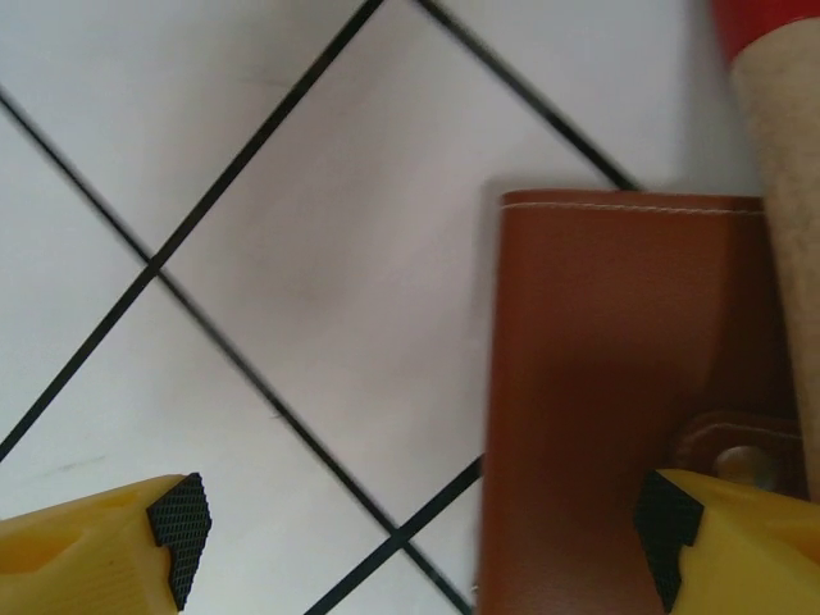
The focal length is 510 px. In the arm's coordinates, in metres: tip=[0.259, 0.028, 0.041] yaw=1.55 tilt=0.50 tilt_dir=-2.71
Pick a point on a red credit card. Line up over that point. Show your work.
Red credit card: pixel (769, 23)
Going straight down, the gripper lands at: (451, 448)
Error right in the picture ≈ 0.065 m
Error up in the picture ≈ 0.088 m
Picture right, in the arm's axes = (cos(yaw), sin(yaw)) = (cos(1.55), sin(1.55)) = (0.021, 1.000)
Picture up, in the arm's axes = (-sin(yaw), cos(yaw)) = (-1.000, 0.021)
Move = error right × picture right + error up × picture up = 0.065 × (0.021, 1.000) + 0.088 × (-1.000, 0.021) = (-0.087, 0.067) m
New position = tip + move = (0.259, 0.028) + (-0.087, 0.067) = (0.172, 0.095) m
Distance to move = √((-0.087)² + 0.067²) = 0.110 m
Lined up to begin with (within 0.02 m)? 0.110 ≥ 0.02, so no
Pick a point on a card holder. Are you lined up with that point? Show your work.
Card holder: pixel (615, 386)
Going straight down, the gripper lands at: (451, 448)
Error right in the picture ≈ 0.038 m
Error up in the picture ≈ 0.017 m
Picture right, in the arm's axes = (cos(yaw), sin(yaw)) = (cos(1.55), sin(1.55)) = (0.021, 1.000)
Picture up, in the arm's axes = (-sin(yaw), cos(yaw)) = (-1.000, 0.021)
Move = error right × picture right + error up × picture up = 0.038 × (0.021, 1.000) + 0.017 × (-1.000, 0.021) = (-0.016, 0.038) m
New position = tip + move = (0.259, 0.028) + (-0.016, 0.038) = (0.243, 0.066) m
Distance to move = √((-0.016)² + 0.038²) = 0.041 m
Lined up (within 0.02 m)? 0.041 ≥ 0.02, so no
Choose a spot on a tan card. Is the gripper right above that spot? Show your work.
Tan card: pixel (784, 180)
Going straight down, the gripper lands at: (451, 448)
Error right in the picture ≈ 0.067 m
Error up in the picture ≈ 0.057 m
Picture right, in the arm's axes = (cos(yaw), sin(yaw)) = (cos(1.55), sin(1.55)) = (0.021, 1.000)
Picture up, in the arm's axes = (-sin(yaw), cos(yaw)) = (-1.000, 0.021)
Move = error right × picture right + error up × picture up = 0.067 × (0.021, 1.000) + 0.057 × (-1.000, 0.021) = (-0.056, 0.068) m
New position = tip + move = (0.259, 0.028) + (-0.056, 0.068) = (0.203, 0.096) m
Distance to move = √((-0.056)² + 0.068²) = 0.088 m
Lined up (within 0.02 m)? 0.088 ≥ 0.02, so no
